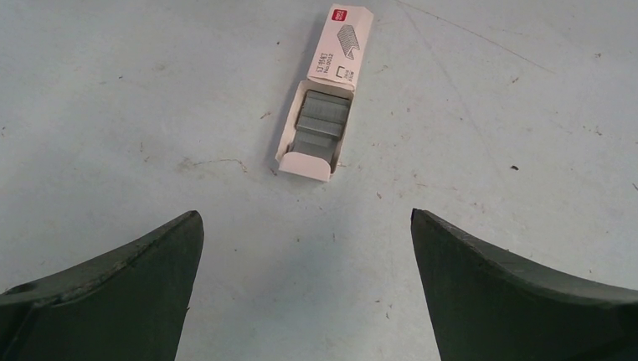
Input: In this picture, how far from the camera is the spot at <361, 244> in centimeters? Round it. Say it as you would aloud.
Output: Twenty centimetres.
Input: In this picture, how far from the camera is the spot at <28, 295> in centimeters? Round it. Say it as you would aloud.
Output: Seven centimetres.
Input: In this picture, how far from the camera is the spot at <264, 167> in centimeters? Round it. Say it as you would aloud.
Output: Twenty-one centimetres.
Input: In this picture, how far from the camera is the spot at <437, 169> in centimeters? Round it. Say it as you would aloud.
Output: Twenty-two centimetres.
Input: In this picture, how far from the camera is the spot at <321, 222> in centimeters? Round it. Say it as you would aloud.
Output: Twenty centimetres.
Input: In this picture, how far from the camera is the spot at <518, 49> in centimeters? Round it. Say it as you would aloud.
Output: Twenty-four centimetres.
Input: Along the viewing direction, how far away is the spot at <523, 87> in centimeters? Round it. Say it as you would aloud.
Output: Twenty-three centimetres.
Input: dist the spot at <518, 49> to the spot at <437, 169> in centimeters? Round it. Say it as you would aloud.
Output: Eleven centimetres.
